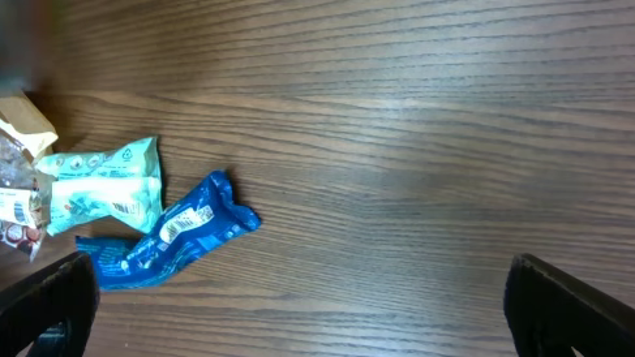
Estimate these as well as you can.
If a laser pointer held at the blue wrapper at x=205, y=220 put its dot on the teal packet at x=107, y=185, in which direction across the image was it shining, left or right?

Left

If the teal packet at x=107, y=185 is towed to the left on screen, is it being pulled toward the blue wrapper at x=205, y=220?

No

